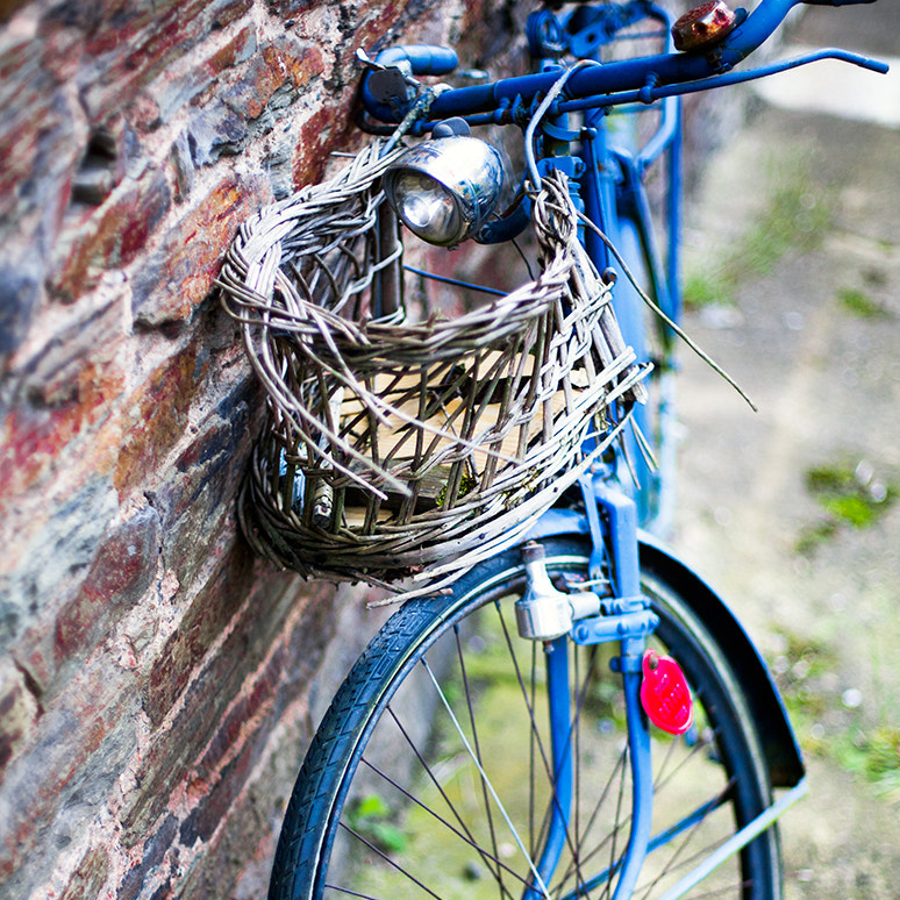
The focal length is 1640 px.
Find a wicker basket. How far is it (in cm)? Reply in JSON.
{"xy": [413, 391], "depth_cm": 118.8}
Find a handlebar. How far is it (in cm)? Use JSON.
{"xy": [621, 71], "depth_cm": 122.0}
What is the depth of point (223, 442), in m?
1.281
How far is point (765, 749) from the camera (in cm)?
159.1
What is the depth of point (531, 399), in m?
1.146
